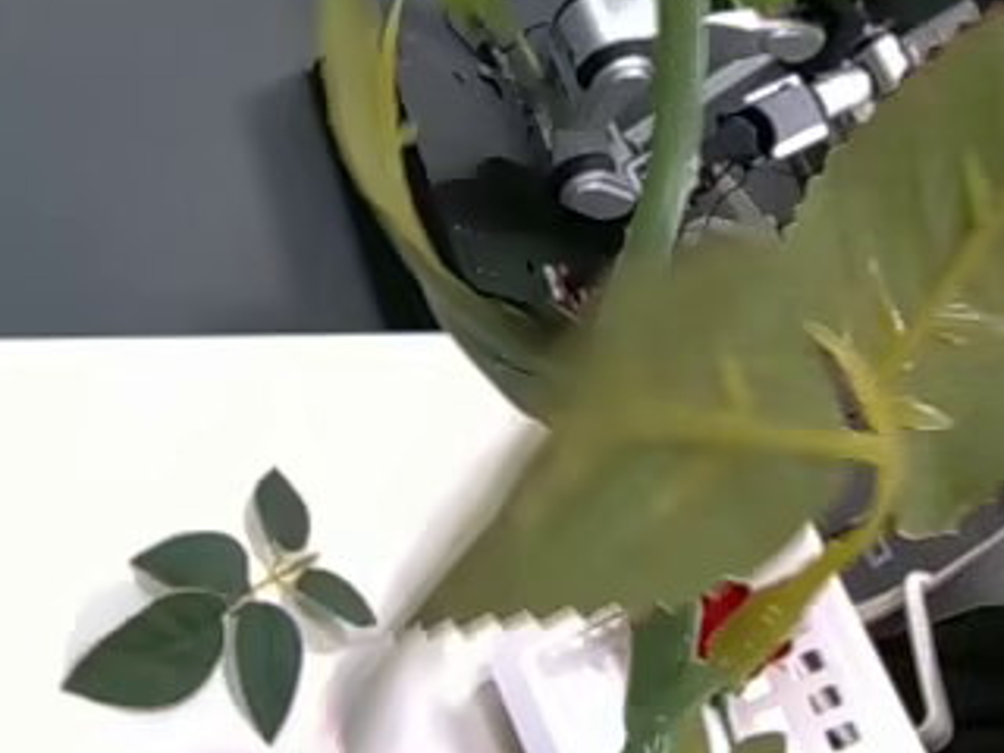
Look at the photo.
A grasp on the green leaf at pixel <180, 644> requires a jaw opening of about 4.0 cm.
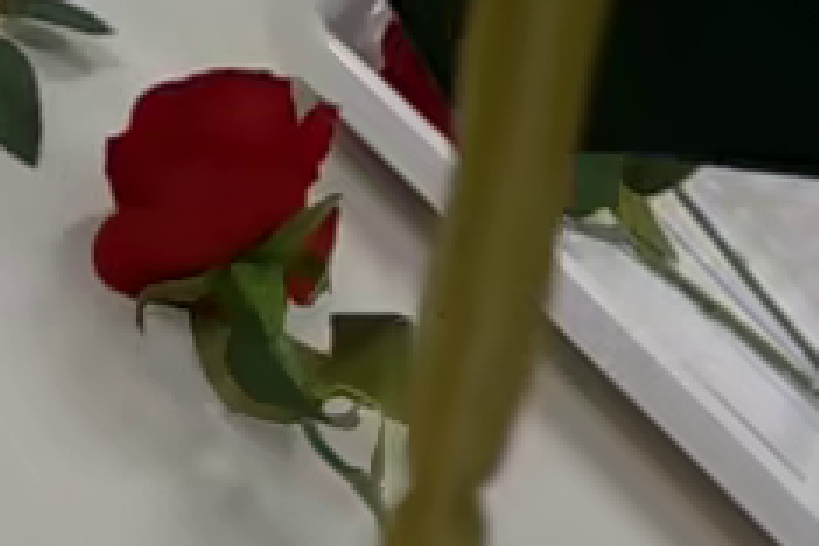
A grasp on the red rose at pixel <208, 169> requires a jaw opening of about 7.2 cm.
